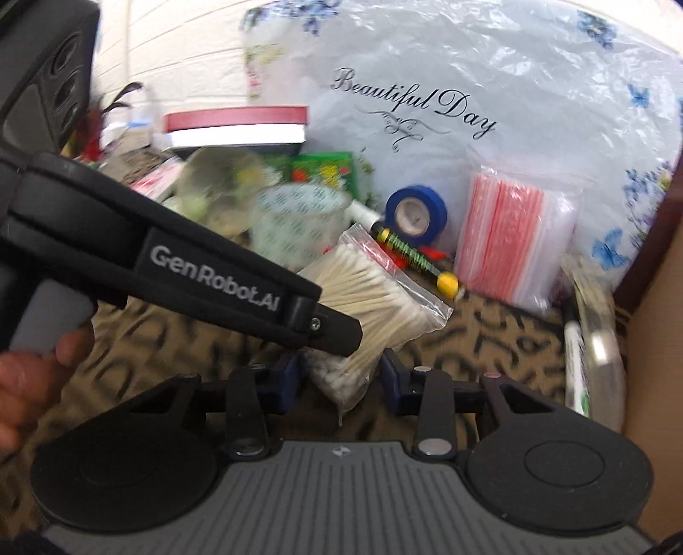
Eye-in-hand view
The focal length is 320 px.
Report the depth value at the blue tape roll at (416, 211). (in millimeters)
275 mm

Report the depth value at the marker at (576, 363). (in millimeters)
168 mm

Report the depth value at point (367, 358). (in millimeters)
125 mm

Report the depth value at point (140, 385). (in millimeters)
157 mm

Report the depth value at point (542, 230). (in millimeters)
200 mm

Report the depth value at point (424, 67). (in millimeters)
220 mm

